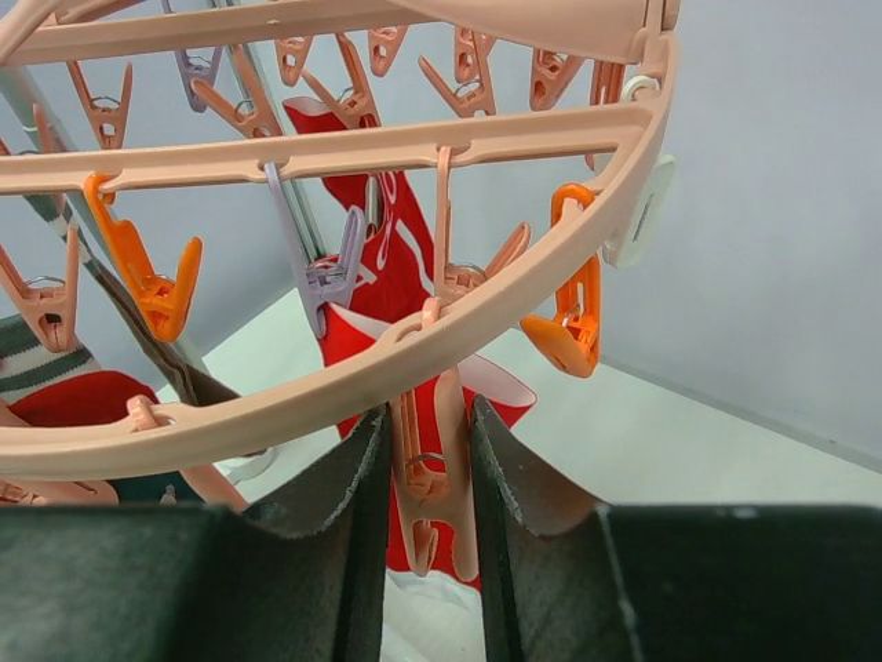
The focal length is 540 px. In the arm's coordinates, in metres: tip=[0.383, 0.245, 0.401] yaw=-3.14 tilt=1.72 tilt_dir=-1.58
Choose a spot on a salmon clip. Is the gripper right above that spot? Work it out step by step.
Salmon clip: pixel (433, 483)
Where the gripper would land: below the image
Error right in the image ≈ 0.000 m
Error up in the image ≈ -0.019 m (measured parallel to the ground, though from here the point appears above the landing spot)
Image right, in the arm's axes = (cos(yaw), sin(yaw)) = (cos(-3.14), sin(-3.14)) = (-1.000, -0.002)
Image up, in the arm's axes = (-sin(yaw), cos(yaw)) = (0.002, -1.000)
Move = error right × image right + error up × image up = 0.000 × (-1.000, -0.002) + (-0.019) × (0.002, -1.000) = (0.000, 0.019) m
Target = tip + move = (0.383, 0.245) + (0.000, 0.019) = (0.383, 0.264) m
Distance to move = √(0.000² + 0.019²) = 0.019 m
Lined up (within 0.02 m)? 0.019 < 0.02, so yes
